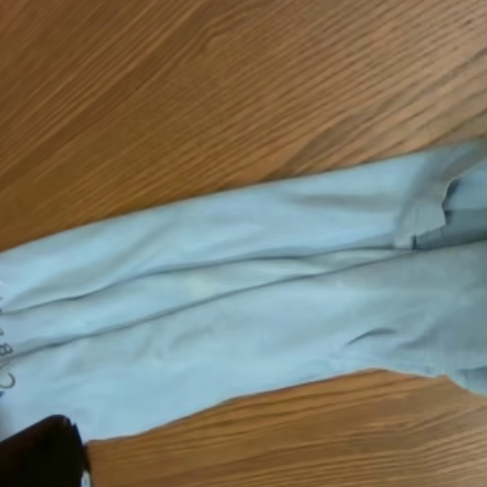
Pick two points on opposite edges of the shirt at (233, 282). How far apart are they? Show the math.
True span: about 14.6 cm
Endpoints: (215, 193), (256, 391)
Span in the image = sqrt((256 - 215)^2 + (391 - 193)^2) = 202 px
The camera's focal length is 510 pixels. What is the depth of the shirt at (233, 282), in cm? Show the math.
Depth = focal length * true span / span in the image = 510 * 14.6 / 202 = 36.9 cm
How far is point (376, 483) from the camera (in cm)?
35.9
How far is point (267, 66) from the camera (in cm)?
30.6
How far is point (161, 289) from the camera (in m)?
0.380
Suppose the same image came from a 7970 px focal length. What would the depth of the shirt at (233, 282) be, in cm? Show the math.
Depth = focal length * true span / span in the image = 7970 * 14.6 / 202 = 576.0 cm
